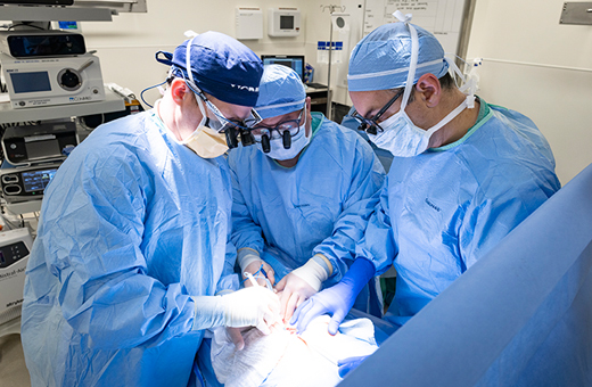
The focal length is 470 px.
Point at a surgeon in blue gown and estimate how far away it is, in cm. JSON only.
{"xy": [433, 173], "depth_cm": 120.7}
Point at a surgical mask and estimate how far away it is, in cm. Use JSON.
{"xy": [401, 121], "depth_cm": 117.5}
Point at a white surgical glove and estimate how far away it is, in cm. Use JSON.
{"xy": [238, 310], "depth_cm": 119.5}
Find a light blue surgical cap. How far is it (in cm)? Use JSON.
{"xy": [393, 58], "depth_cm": 111.9}
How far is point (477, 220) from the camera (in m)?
1.081
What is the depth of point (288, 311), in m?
1.364
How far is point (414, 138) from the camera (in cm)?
118.8
